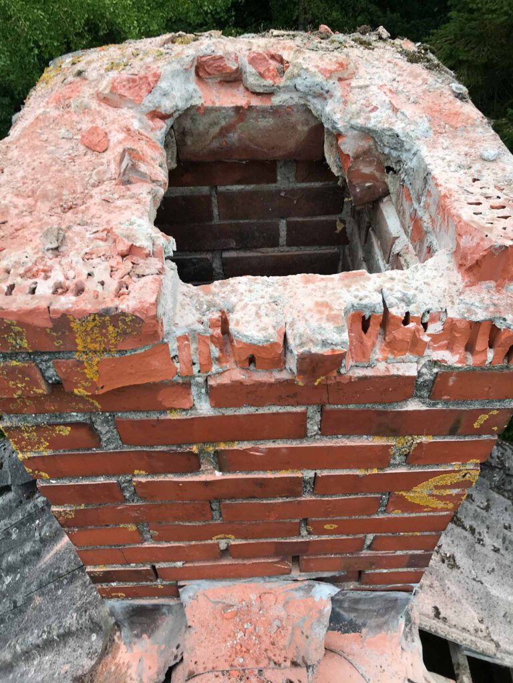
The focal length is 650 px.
1. Longest visible extent of the brick located at (212, 427) in centimetres? Return JSON.
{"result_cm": 23.5}
2. Let me know the depth of the brick located at (212, 427). Answer in centimetres. Return JSON.
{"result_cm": 81.9}
